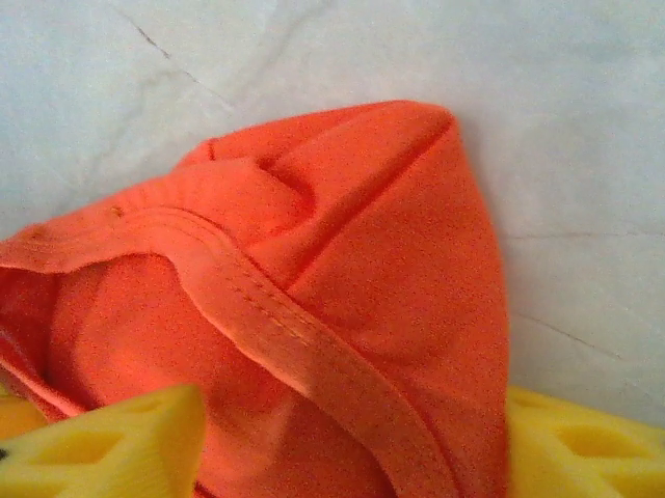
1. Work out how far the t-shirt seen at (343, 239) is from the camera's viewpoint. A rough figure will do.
82 mm.
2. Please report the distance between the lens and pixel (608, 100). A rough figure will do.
74 mm.
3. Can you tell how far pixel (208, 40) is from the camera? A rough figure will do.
119 mm.
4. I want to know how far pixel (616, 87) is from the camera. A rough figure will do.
74 mm.
